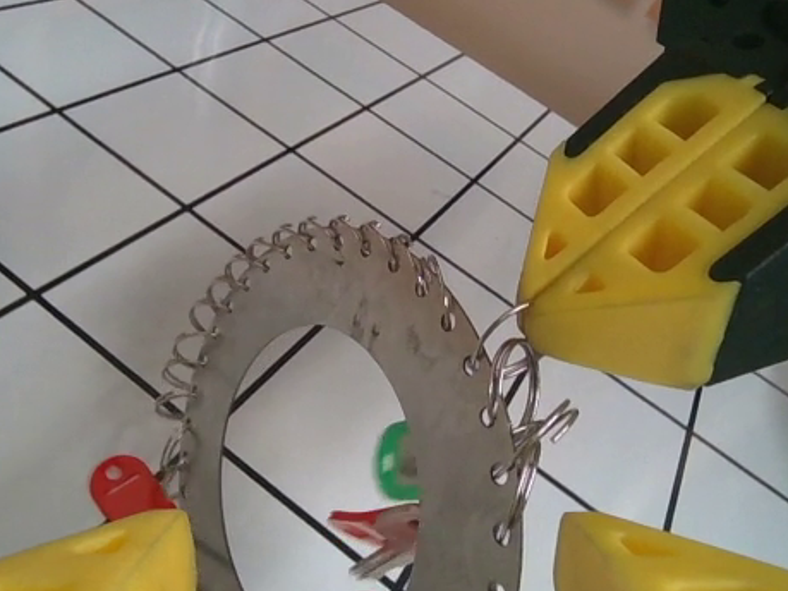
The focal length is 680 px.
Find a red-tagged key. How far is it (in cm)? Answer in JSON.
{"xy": [126, 490], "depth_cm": 25.1}
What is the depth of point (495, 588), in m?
0.127
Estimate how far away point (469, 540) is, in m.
0.133
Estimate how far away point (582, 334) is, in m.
0.137
